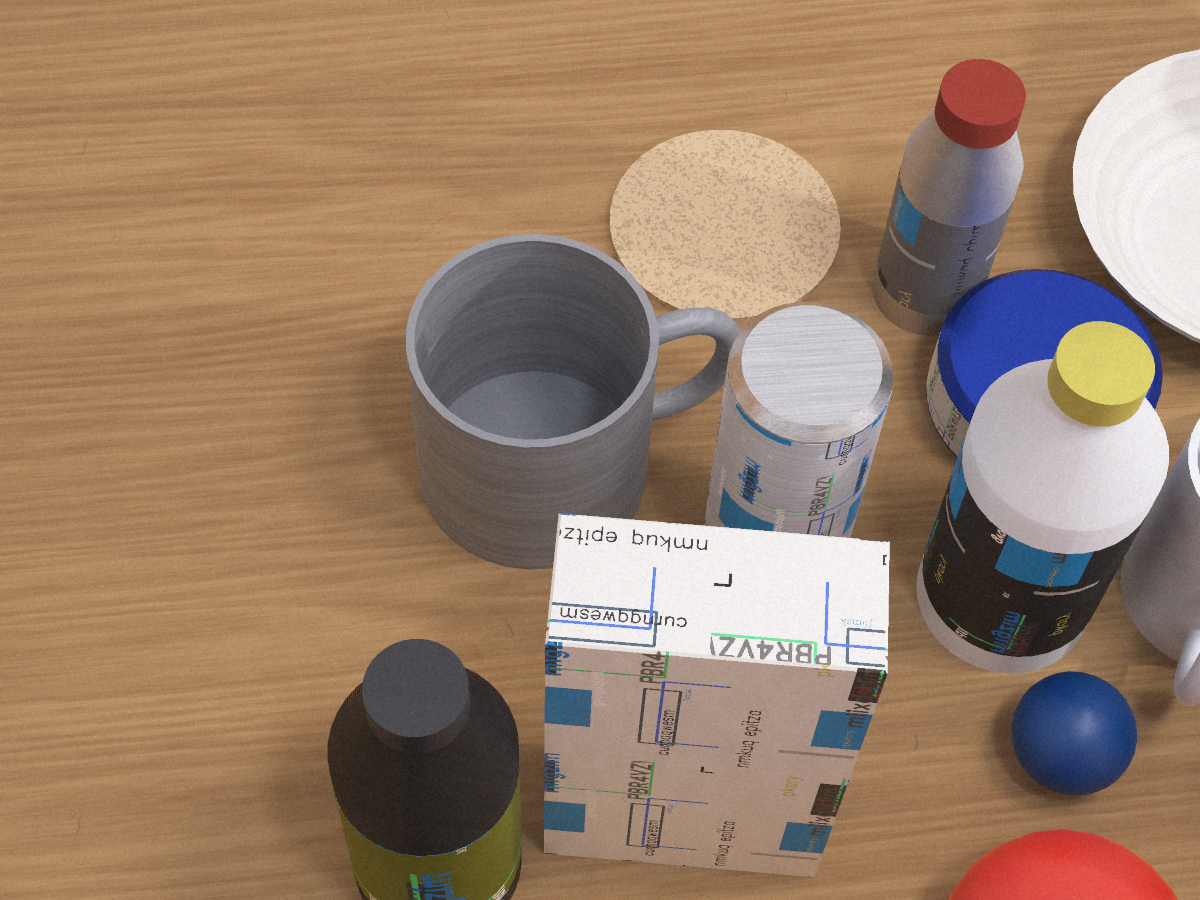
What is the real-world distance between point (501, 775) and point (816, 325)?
6.95 inches

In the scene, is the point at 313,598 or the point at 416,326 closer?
the point at 416,326

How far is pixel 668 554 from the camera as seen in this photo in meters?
0.581

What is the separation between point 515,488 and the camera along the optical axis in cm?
72.0

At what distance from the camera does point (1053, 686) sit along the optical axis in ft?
2.344

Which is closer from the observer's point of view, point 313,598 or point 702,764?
point 702,764

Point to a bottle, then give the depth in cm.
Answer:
[951,197], 75.3 cm

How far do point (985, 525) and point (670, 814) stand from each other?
0.458 feet

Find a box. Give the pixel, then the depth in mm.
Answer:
(707, 690), 585 mm

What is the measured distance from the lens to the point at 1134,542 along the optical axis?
2.510 feet

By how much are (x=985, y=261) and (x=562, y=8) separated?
0.234m

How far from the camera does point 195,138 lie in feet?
2.849

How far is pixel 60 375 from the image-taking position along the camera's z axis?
0.810 meters

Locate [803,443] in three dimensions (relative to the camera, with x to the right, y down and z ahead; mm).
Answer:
(64, -2, 654)

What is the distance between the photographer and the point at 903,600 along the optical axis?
771mm

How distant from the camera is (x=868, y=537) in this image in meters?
0.783

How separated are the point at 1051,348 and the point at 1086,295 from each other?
0.096 feet

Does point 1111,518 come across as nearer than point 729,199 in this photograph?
Yes

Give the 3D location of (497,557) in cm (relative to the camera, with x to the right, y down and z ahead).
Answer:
(-3.8, 4.0, 76.9)
